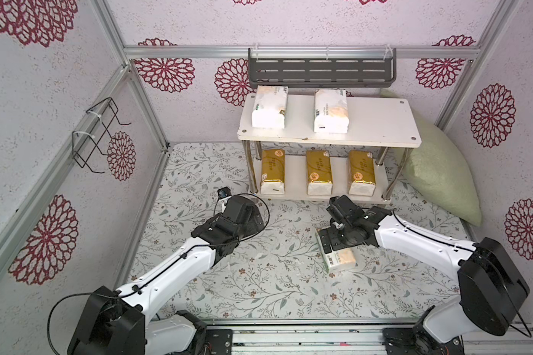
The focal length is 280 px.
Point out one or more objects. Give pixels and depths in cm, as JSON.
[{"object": "white two-tier shelf", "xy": [364, 163], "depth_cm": 98.6}]
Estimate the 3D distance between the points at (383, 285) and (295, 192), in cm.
40.3
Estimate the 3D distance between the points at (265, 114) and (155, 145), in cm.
70.7
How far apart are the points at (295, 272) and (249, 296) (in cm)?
15.3
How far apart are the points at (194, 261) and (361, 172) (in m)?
0.622
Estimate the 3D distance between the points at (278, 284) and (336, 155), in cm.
58.6
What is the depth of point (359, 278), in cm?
87.1
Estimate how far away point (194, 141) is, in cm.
126.3
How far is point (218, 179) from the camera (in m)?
1.121
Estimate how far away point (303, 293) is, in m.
0.845
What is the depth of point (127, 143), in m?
1.014
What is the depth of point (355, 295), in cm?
84.0
